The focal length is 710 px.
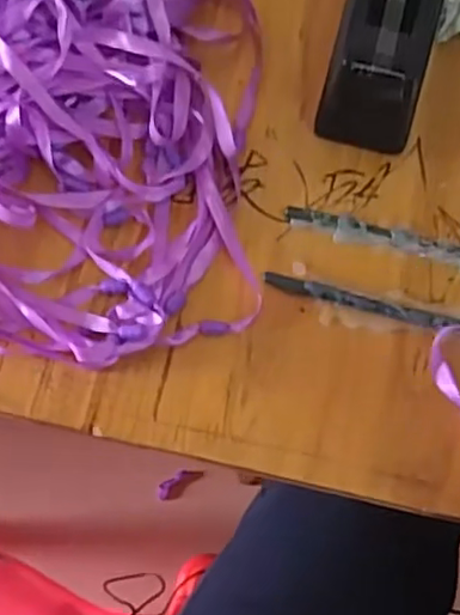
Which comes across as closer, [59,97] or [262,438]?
[262,438]

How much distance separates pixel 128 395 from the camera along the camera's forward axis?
426 millimetres

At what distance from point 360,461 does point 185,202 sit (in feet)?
0.65

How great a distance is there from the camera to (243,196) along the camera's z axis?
1.556 feet

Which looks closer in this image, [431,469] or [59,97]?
[431,469]

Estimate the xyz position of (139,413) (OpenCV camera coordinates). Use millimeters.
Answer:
(-53, 64, 422)

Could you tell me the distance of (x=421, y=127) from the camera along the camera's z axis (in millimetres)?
488

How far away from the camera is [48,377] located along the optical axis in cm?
42.8

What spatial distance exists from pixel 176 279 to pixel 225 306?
34 mm

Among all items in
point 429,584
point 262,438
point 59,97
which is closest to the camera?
point 262,438

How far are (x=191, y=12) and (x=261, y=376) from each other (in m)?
0.26

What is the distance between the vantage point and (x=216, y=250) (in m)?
0.46

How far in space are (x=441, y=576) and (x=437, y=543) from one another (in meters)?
0.03

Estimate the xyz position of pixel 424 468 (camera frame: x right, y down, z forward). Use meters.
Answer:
(0.118, 0.097, 0.416)

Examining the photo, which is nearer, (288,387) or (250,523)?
(288,387)

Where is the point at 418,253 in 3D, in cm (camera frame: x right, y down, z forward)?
(11.9, -3.2, 45.3)

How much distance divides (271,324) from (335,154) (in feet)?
0.41

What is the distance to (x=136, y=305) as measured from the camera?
431 millimetres

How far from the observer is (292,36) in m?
0.52

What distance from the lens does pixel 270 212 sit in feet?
1.54

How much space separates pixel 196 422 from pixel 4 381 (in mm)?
117

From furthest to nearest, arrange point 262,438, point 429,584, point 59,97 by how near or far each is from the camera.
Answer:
1. point 429,584
2. point 59,97
3. point 262,438

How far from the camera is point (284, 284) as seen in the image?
1.467 feet
